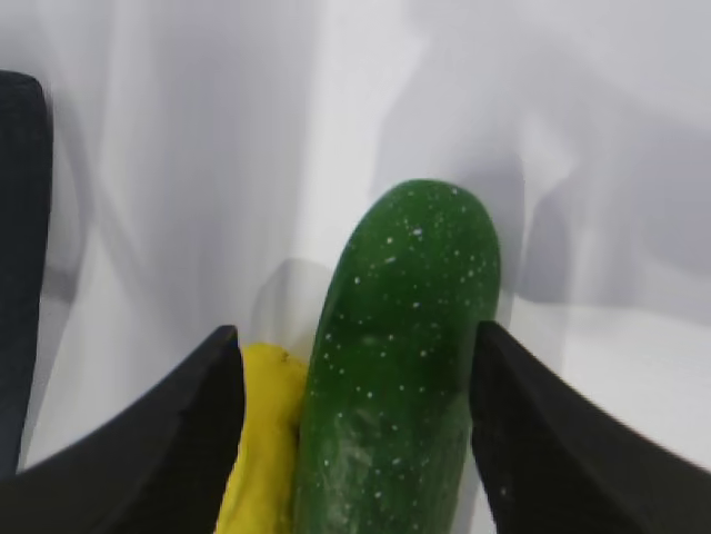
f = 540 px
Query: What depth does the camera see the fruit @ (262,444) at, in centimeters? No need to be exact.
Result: Approx. 14cm.
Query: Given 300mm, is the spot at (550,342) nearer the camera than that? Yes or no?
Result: Yes.
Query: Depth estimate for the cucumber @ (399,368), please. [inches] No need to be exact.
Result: Approx. 5in.
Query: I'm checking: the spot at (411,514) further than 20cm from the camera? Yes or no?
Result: No.
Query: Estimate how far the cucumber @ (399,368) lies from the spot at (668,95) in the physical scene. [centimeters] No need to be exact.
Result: Approx. 9cm.
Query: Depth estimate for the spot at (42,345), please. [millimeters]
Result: Approx. 276mm.
